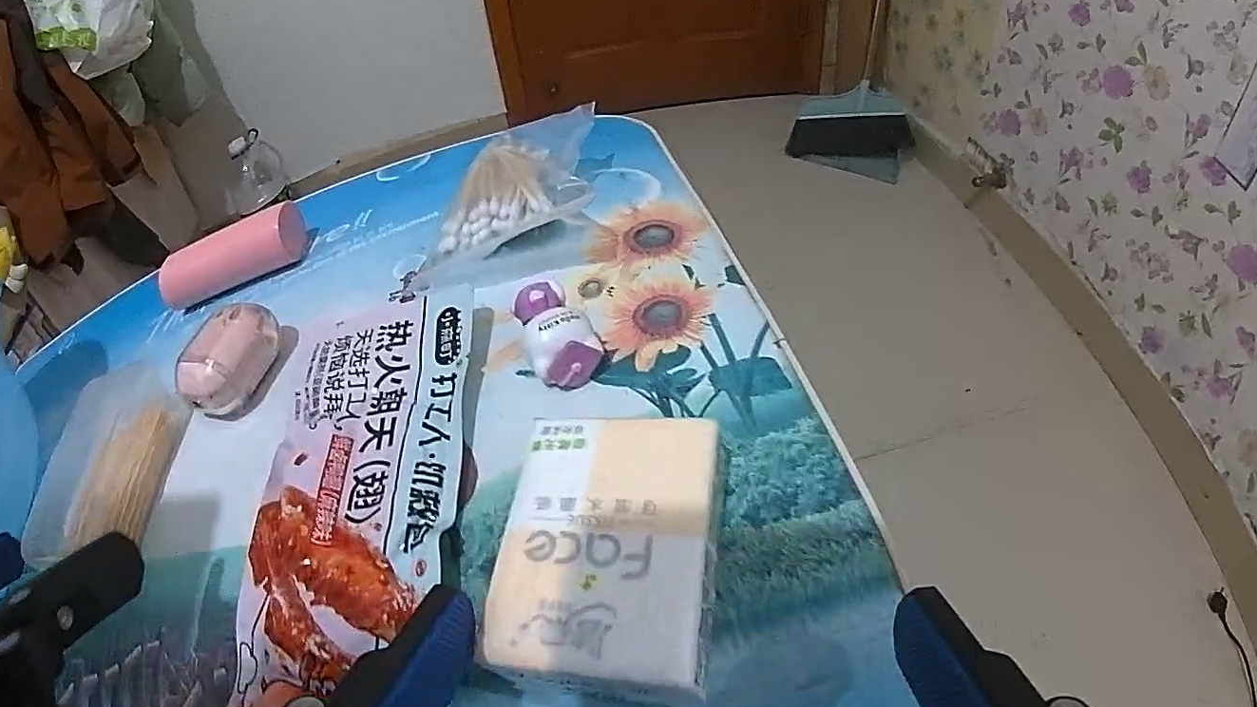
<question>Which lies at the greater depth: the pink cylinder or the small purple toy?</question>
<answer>pink cylinder</answer>
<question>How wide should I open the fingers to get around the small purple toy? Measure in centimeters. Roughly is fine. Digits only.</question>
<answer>2</answer>
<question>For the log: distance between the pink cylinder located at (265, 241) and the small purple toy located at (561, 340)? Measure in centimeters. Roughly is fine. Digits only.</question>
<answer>18</answer>
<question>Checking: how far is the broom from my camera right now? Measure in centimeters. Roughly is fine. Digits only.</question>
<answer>116</answer>
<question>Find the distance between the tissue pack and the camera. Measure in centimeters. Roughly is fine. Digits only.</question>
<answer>11</answer>
